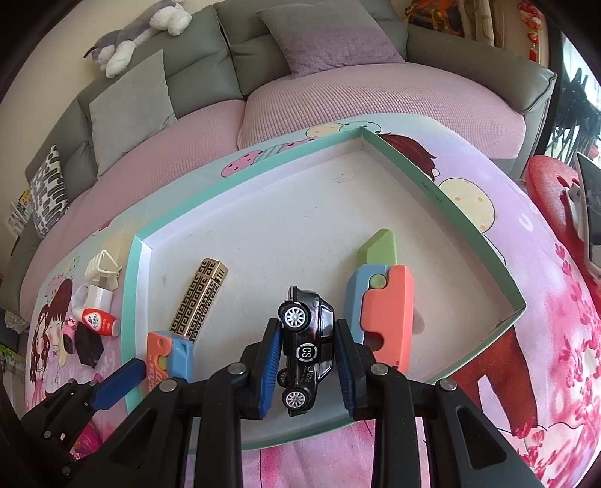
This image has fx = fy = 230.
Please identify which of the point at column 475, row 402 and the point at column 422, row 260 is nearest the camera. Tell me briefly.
The point at column 475, row 402 is closest.

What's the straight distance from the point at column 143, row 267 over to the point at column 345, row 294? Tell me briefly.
~22.1 centimeters

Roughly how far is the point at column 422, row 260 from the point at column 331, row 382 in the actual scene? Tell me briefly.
Just about 10.6 centimeters.

